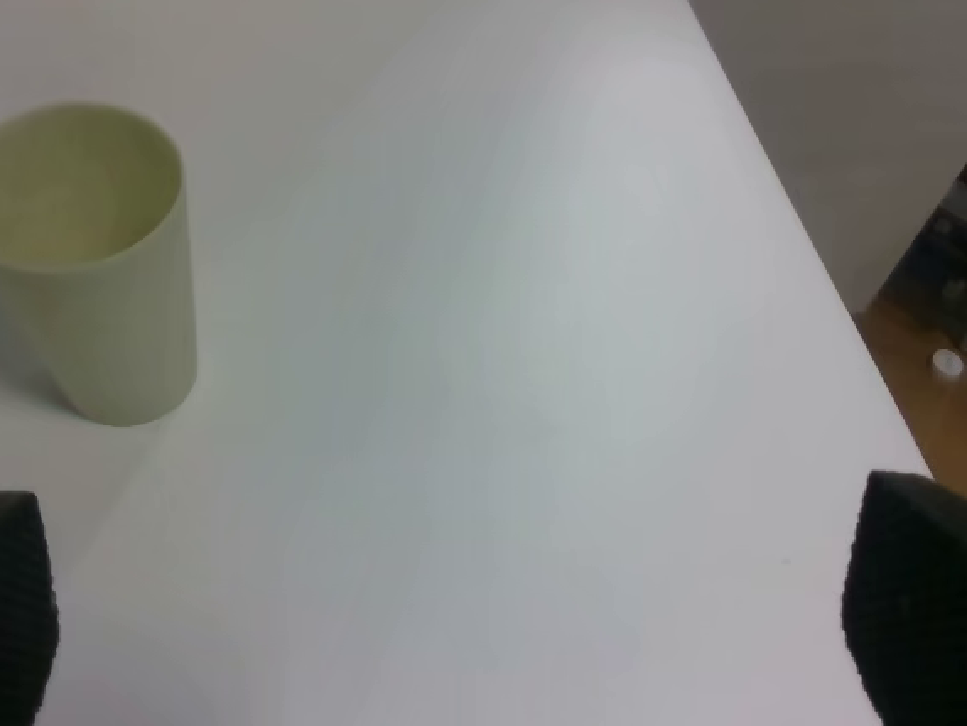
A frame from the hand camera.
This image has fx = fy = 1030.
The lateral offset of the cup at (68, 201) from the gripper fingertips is 119 mm to the left.
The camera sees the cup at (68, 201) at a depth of 354 mm.
